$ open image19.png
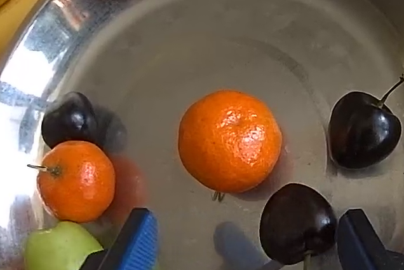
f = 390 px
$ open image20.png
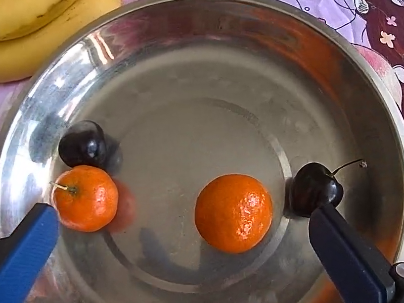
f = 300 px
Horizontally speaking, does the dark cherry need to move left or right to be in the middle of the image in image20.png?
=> left
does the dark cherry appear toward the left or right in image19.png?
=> right
